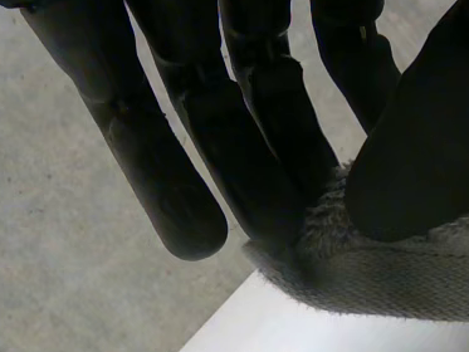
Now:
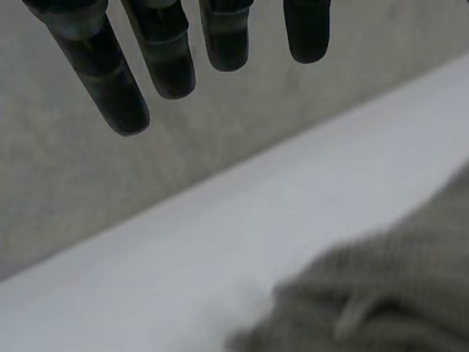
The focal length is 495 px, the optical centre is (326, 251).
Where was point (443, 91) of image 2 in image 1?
out of view
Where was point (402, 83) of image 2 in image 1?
out of view
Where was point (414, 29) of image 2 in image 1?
out of view
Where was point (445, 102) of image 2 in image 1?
out of view
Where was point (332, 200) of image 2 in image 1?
out of view
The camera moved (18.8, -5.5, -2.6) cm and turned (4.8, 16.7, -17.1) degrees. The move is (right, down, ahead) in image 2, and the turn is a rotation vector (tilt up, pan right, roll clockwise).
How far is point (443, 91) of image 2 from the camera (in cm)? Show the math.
In image 1: out of view, so can't triangulate
Depth by eye ≈ 63.4 cm
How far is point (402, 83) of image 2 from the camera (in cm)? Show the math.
In image 1: out of view, so can't triangulate
Depth by eye ≈ 77.9 cm
